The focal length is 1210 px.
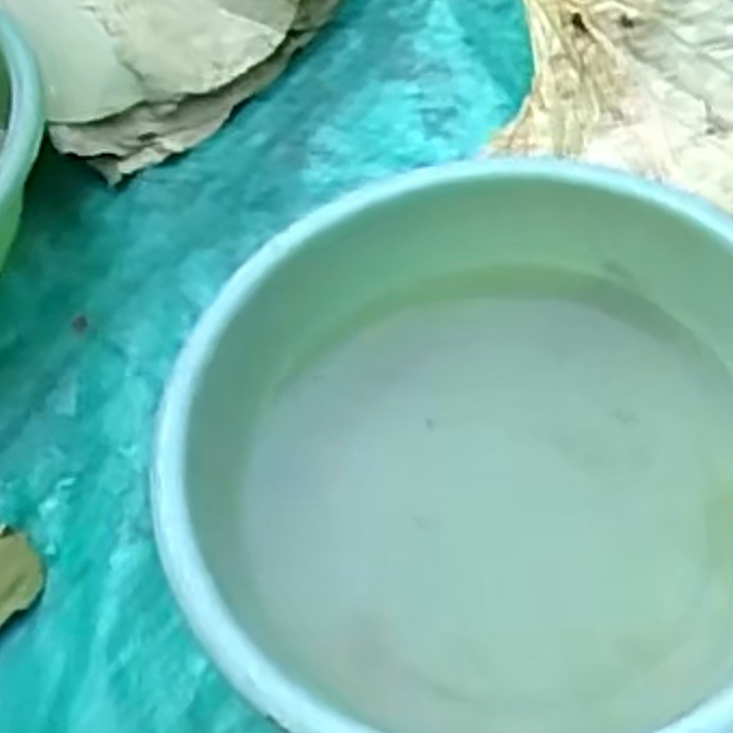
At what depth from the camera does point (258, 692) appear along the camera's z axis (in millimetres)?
532

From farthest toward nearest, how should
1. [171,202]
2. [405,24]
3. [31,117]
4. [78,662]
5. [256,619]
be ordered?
[405,24] > [171,202] > [31,117] > [78,662] > [256,619]

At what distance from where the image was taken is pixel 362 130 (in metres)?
0.854

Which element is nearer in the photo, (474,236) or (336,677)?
(336,677)

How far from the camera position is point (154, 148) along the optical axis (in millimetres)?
850

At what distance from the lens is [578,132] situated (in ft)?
2.575

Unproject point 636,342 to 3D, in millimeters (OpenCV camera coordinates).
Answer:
(163, -14, 727)

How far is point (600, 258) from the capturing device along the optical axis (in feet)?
2.328

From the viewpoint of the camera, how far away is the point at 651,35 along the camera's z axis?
799 mm

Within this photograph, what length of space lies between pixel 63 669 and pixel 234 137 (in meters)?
0.379

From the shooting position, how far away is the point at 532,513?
663 millimetres

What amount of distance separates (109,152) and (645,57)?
375 mm

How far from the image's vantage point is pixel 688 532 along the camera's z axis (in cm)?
66.4

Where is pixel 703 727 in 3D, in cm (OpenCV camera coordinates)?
(13.7, 14.5, 50.3)

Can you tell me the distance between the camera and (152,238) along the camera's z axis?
79.8cm

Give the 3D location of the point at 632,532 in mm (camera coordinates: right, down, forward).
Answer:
(144, 89, 663)

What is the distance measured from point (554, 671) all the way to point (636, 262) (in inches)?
9.15

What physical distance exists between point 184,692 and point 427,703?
12.7cm

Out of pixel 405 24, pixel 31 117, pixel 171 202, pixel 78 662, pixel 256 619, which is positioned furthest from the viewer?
pixel 405 24

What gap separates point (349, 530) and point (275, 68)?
0.405m

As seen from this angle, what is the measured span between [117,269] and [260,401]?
0.608 ft

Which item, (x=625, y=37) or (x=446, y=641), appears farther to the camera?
(x=625, y=37)

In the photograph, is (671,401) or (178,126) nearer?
(671,401)
